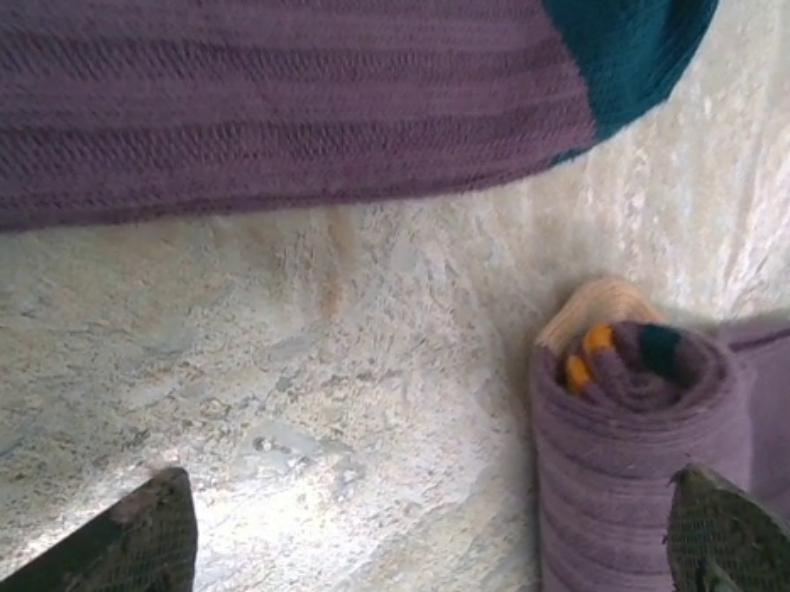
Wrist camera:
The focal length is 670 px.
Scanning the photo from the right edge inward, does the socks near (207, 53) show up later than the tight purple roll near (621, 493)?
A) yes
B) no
A)
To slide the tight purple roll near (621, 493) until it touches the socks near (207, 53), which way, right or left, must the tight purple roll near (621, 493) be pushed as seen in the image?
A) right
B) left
B)
